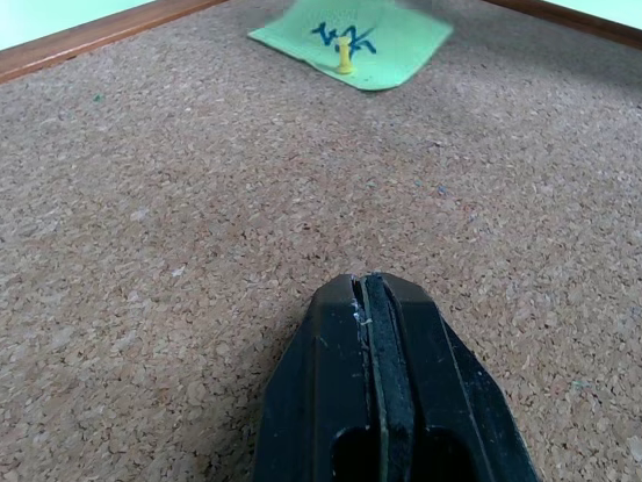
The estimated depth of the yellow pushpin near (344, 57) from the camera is 18.5 cm.
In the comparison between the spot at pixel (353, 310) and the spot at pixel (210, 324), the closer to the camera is the spot at pixel (353, 310).
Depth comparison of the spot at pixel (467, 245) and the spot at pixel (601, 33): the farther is the spot at pixel (601, 33).
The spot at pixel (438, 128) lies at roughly 16.1 cm from the camera.
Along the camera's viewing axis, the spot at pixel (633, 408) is 9.5 cm out.
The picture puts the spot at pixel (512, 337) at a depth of 10.5 cm.
